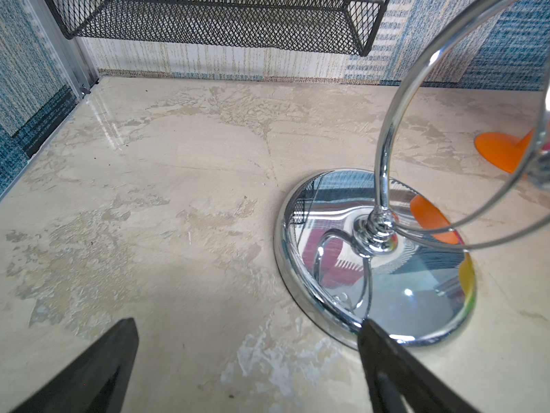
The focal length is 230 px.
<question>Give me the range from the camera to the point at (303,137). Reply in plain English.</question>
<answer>The point at (303,137) appears at a camera distance of 29.4 cm.</answer>
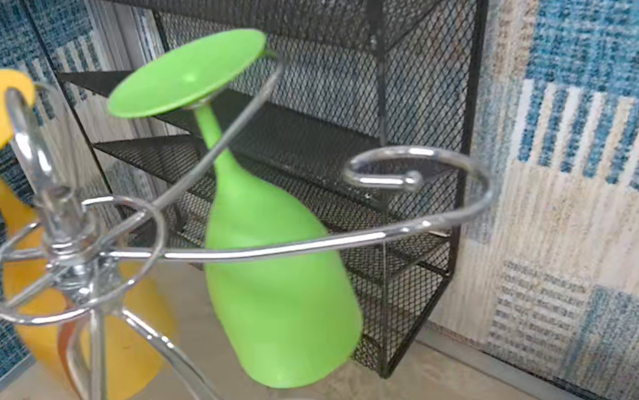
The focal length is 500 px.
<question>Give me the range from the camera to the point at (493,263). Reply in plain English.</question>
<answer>The point at (493,263) appears at a camera distance of 47.2 cm.</answer>
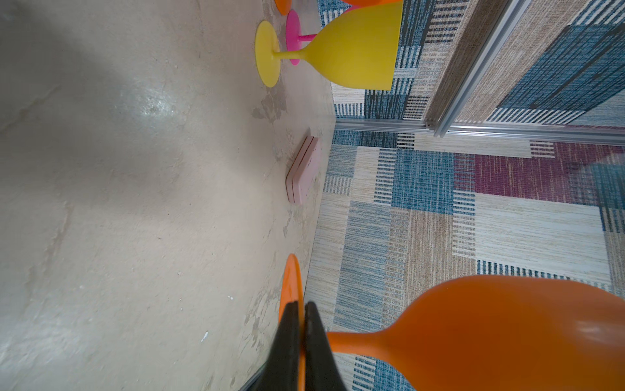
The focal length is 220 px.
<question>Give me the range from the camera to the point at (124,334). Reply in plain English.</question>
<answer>The point at (124,334) appears at a camera distance of 16.0 cm.</answer>
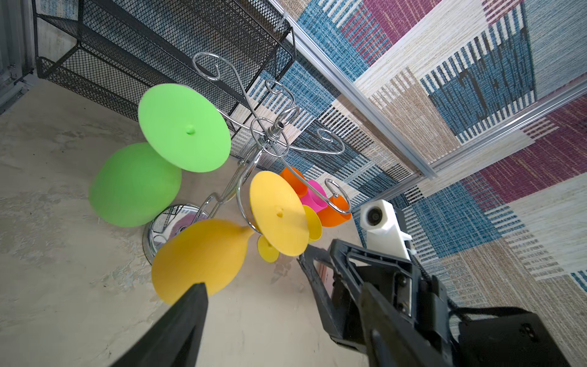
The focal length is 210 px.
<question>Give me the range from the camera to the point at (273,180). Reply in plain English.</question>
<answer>The point at (273,180) appears at a camera distance of 18.9 cm.</answer>
